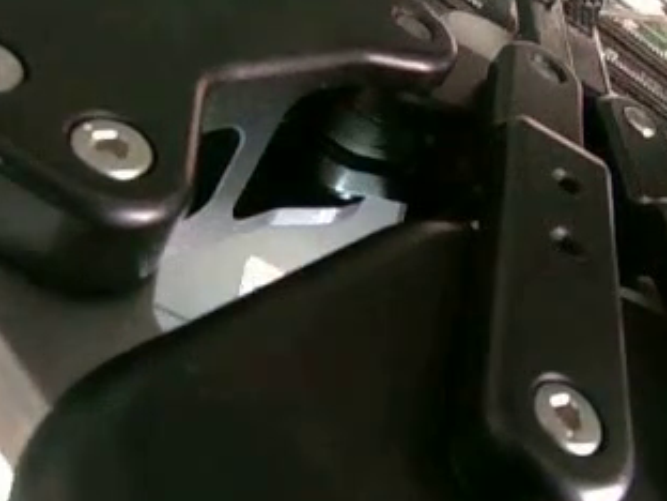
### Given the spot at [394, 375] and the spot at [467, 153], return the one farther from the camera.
spot at [467, 153]

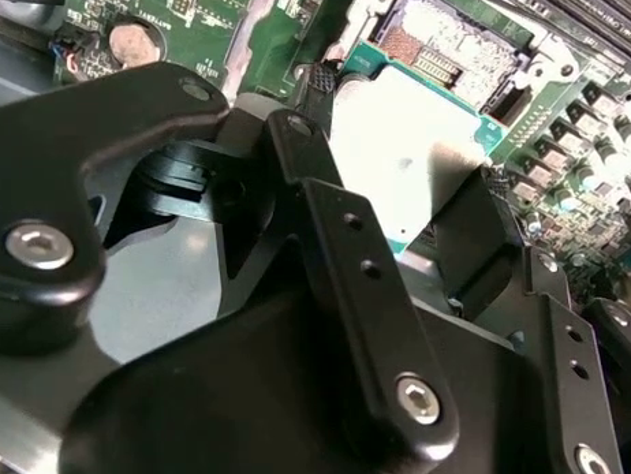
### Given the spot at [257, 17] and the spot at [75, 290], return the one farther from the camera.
spot at [257, 17]

